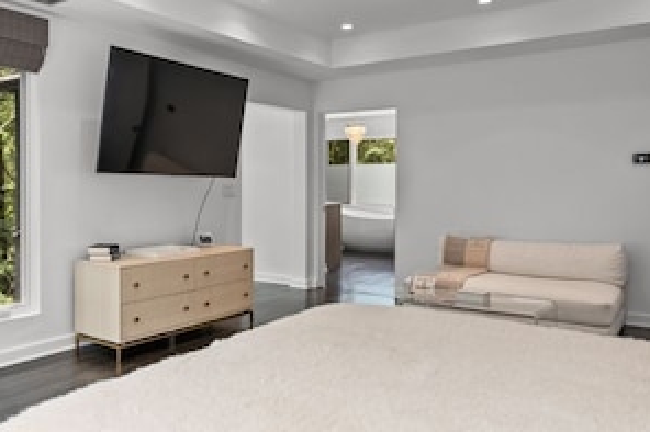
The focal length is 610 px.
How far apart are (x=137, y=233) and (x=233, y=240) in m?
1.19

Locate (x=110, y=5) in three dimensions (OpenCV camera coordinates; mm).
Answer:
(-1374, -1345, 3623)

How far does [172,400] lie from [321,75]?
5.22m

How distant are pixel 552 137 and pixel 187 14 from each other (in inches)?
131

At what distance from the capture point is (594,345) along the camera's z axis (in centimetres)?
235

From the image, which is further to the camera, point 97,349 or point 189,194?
point 189,194

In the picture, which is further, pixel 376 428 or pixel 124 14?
pixel 124 14

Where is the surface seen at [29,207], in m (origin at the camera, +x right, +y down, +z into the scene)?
(-1.96, -0.06, 3.74)

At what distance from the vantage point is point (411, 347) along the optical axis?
2177 millimetres

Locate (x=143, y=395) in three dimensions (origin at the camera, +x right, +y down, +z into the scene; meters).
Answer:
(-0.48, 0.46, 1.54)

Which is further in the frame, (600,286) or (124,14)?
(600,286)

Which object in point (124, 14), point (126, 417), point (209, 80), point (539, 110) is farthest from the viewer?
point (539, 110)

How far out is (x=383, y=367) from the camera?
75.7 inches

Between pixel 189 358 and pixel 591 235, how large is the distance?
4486 millimetres

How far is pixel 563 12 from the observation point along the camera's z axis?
494cm

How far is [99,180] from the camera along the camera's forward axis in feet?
13.7

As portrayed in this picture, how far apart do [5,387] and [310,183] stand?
405 centimetres

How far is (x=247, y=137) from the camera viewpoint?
7.12 m

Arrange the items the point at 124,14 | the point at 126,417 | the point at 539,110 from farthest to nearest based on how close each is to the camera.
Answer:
1. the point at 539,110
2. the point at 124,14
3. the point at 126,417

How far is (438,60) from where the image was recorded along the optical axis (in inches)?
227

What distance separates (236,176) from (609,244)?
10.2 ft

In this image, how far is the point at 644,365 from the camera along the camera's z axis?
2.12 metres

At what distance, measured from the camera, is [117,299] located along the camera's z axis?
148 inches
